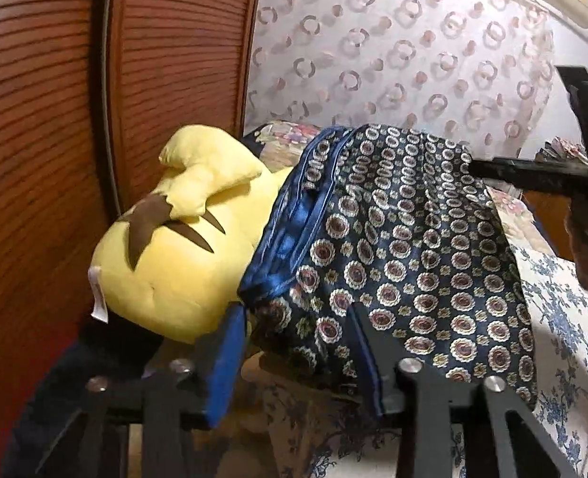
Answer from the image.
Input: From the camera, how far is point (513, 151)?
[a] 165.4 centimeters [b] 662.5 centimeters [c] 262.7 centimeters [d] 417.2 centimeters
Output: a
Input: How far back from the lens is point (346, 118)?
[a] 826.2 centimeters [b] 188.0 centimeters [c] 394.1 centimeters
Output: b
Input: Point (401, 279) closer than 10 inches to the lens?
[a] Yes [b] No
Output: a
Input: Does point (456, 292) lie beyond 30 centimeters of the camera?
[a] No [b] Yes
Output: a
